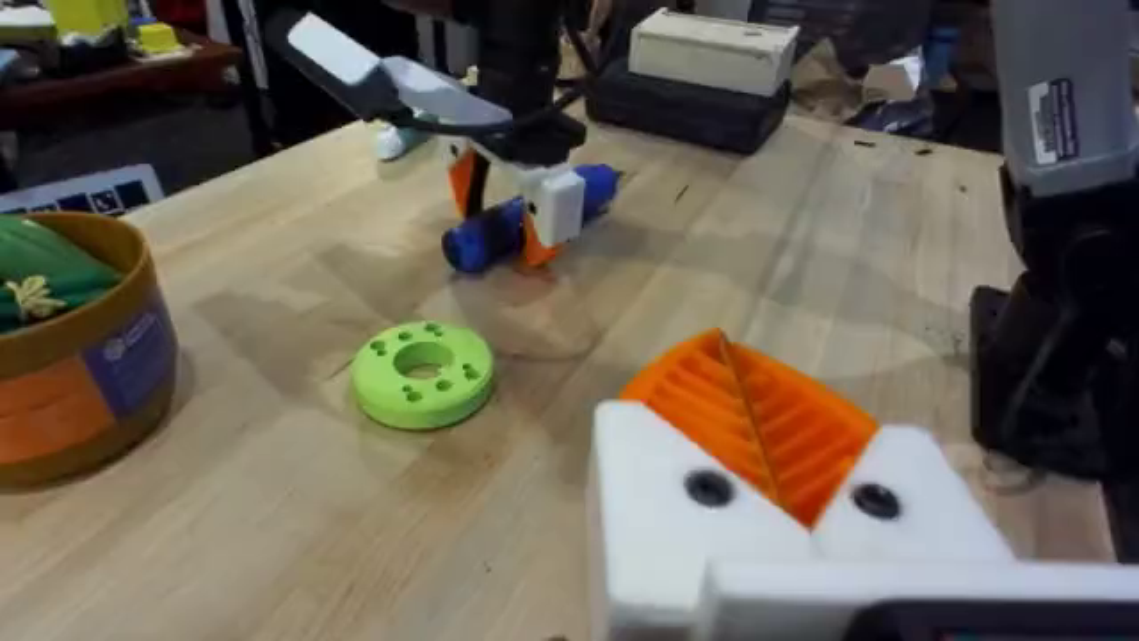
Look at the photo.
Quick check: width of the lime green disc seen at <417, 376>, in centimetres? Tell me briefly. 8.3 centimetres, roughly.
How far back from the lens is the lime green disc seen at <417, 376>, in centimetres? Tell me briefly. The lime green disc seen at <417, 376> sits about 42.1 centimetres away.
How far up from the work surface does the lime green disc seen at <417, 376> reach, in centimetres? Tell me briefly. I'd say 2.2 centimetres.
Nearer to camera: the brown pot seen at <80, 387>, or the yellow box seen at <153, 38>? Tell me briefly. The brown pot, it seems.
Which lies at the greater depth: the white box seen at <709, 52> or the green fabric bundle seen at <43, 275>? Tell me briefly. The white box, I'd say.
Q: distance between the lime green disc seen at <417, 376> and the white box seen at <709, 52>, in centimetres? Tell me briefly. That's roughly 56.9 centimetres.
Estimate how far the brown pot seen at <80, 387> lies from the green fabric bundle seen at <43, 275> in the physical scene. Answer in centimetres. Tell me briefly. Around 7.7 centimetres.
